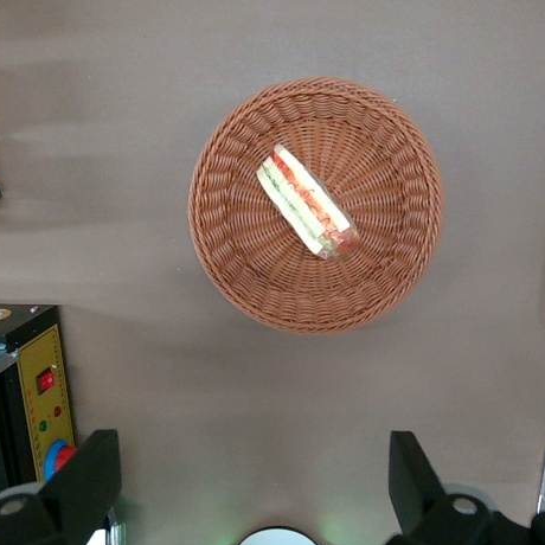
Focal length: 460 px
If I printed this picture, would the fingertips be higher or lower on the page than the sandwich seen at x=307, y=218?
The fingertips are lower in the picture.
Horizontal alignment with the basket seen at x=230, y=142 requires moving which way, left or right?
Confirmed: left.
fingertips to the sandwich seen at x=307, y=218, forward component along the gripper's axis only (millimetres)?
335 millimetres ahead.
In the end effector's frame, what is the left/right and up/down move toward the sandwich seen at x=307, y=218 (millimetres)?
Move the gripper 30 millimetres right and 73 millimetres up.
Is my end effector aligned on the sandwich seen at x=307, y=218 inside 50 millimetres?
No.
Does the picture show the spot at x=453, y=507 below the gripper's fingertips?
Yes.
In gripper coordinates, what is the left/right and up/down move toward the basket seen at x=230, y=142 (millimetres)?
The in-plane displacement from the gripper axis to the basket seen at x=230, y=142 amounts to 57 millimetres left and 159 millimetres up.
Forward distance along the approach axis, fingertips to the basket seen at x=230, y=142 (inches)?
Still 15.6 inches.
